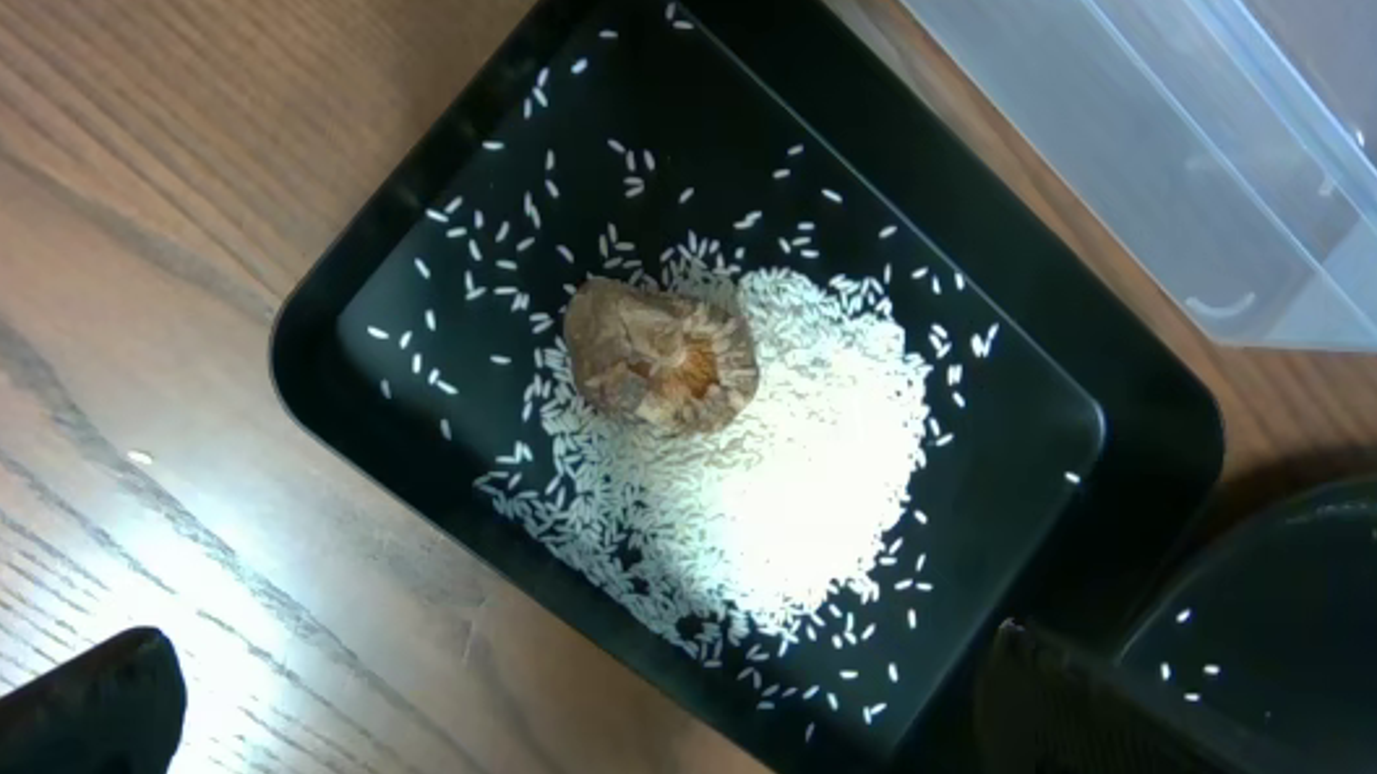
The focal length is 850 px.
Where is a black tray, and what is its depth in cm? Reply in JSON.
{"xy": [718, 89], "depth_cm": 28.2}
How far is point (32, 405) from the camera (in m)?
0.244
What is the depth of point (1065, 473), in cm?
32.0
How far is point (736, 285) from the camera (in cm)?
28.5
